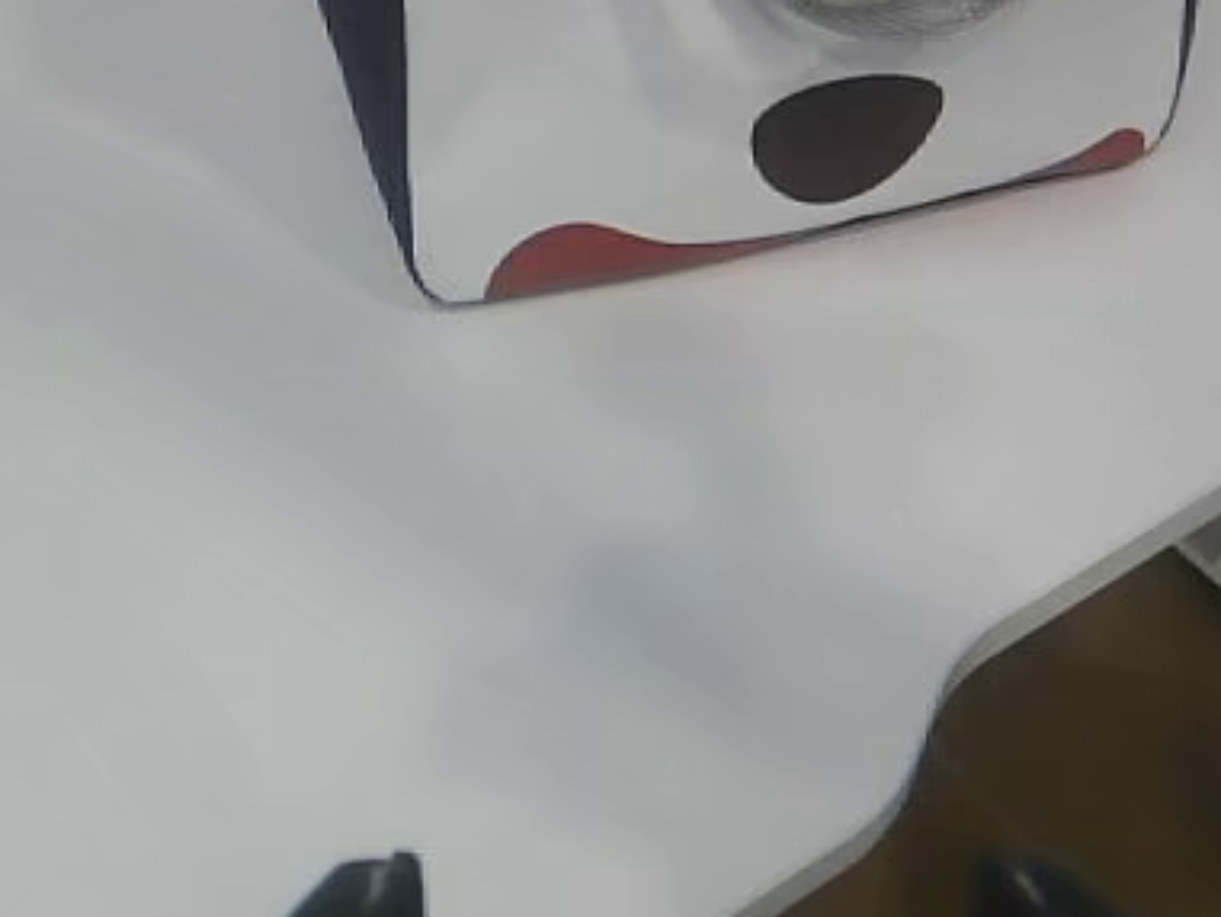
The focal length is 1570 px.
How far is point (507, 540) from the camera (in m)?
0.417
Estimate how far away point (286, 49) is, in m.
0.552
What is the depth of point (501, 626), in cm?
40.0
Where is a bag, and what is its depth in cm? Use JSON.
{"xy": [613, 78], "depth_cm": 41.6}
